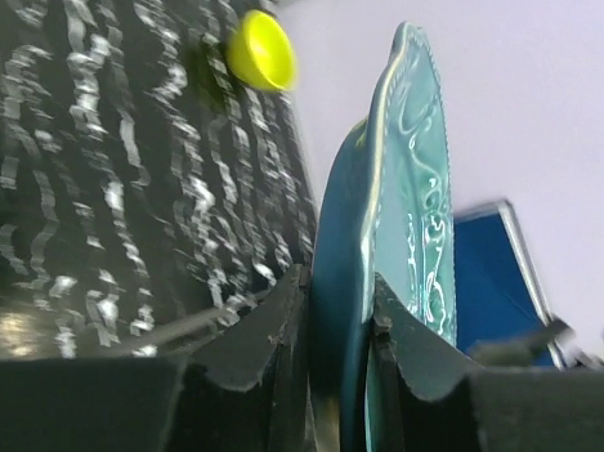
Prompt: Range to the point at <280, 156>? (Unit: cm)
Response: 77.9

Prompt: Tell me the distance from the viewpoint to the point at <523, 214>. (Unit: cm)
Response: 76.3

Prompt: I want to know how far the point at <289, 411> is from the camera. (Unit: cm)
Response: 8.5

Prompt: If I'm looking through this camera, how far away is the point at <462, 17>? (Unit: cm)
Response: 76.0

